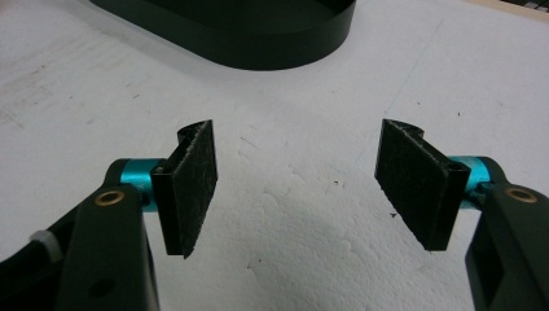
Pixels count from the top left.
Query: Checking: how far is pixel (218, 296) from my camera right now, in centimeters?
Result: About 11.8cm.
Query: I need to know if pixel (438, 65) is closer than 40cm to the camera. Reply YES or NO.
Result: YES.
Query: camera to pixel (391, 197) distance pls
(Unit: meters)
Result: About 0.099m.
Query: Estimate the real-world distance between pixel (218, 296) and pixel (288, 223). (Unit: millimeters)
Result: About 44mm.
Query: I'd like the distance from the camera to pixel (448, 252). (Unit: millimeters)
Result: About 128mm.
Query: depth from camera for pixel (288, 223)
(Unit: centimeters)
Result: About 13.7cm.
